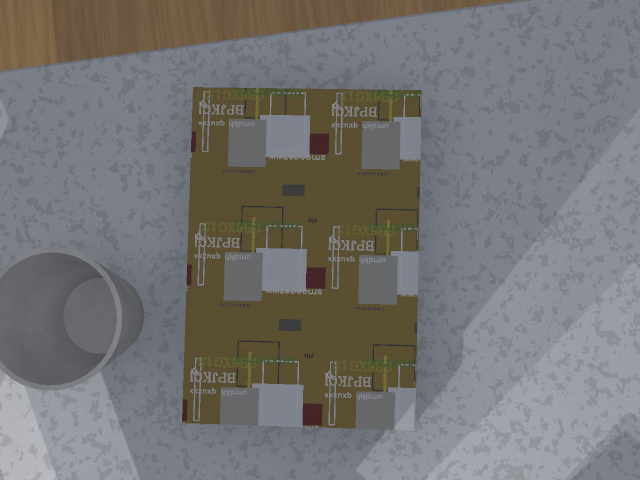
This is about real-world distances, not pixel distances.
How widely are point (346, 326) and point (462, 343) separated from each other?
81 mm

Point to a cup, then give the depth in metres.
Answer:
(63,318), 0.655 metres

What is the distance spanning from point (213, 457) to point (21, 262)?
187 mm

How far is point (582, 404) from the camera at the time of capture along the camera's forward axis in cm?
63.9

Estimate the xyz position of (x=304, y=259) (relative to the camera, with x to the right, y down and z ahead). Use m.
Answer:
(-0.010, 0.012, 0.627)

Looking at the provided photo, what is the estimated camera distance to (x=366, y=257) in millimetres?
625

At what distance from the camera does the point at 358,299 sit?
0.624m

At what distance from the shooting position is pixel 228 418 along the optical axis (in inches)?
24.55

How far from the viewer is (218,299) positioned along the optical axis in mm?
629

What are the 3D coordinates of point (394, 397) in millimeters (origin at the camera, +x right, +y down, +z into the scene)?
(47, 99, 619)

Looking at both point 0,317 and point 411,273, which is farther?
point 411,273

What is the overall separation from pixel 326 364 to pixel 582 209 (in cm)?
19.7

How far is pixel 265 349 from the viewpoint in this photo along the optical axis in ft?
2.051

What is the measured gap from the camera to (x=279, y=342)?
62.5 centimetres

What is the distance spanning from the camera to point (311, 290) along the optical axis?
62.6 cm

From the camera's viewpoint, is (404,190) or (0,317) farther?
(404,190)

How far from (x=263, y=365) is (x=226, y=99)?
173 millimetres
